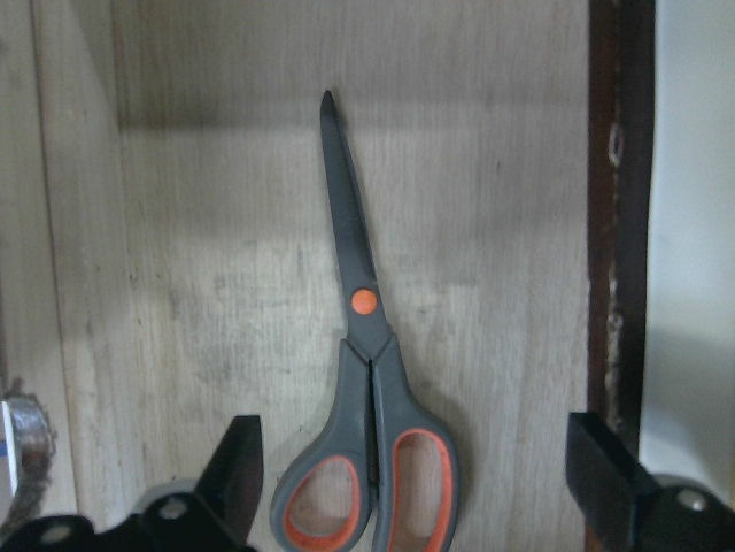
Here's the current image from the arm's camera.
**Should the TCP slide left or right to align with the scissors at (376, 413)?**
left

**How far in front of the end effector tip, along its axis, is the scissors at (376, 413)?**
approx. 44mm

